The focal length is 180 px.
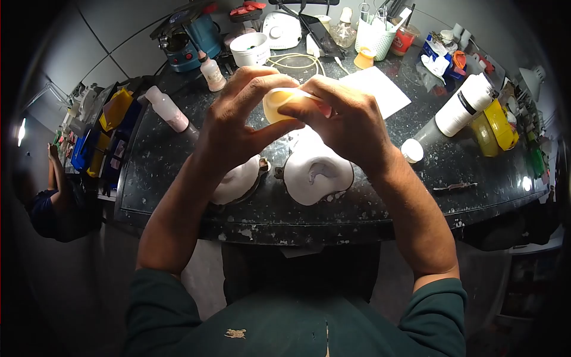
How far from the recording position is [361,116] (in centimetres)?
16.0

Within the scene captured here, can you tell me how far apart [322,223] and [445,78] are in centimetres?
56.6

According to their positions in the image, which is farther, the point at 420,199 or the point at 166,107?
the point at 166,107

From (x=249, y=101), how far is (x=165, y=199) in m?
0.179

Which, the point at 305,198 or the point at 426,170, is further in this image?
the point at 426,170

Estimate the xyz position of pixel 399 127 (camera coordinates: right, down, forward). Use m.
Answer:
(0.223, -0.109, 0.315)

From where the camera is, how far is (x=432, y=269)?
19.3cm

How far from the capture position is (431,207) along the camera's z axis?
194 millimetres

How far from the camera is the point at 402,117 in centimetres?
32.2

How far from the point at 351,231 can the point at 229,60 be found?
47.6 centimetres

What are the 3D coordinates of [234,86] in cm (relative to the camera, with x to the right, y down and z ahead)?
(-5.5, -9.2, 15.5)

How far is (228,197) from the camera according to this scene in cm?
26.1

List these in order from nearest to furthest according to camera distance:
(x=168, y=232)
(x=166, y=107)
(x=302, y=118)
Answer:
(x=302, y=118) → (x=168, y=232) → (x=166, y=107)

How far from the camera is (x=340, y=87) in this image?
158 mm

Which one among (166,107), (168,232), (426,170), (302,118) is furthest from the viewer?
(426,170)

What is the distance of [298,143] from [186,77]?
0.382 metres

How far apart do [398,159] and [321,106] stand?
0.114 m

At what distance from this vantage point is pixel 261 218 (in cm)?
28.3

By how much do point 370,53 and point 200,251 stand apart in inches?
48.80

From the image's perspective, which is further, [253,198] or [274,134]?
[253,198]

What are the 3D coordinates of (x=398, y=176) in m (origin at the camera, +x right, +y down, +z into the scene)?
(0.130, -0.006, 0.191)

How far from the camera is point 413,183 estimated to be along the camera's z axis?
19.3 cm

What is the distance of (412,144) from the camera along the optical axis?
289mm
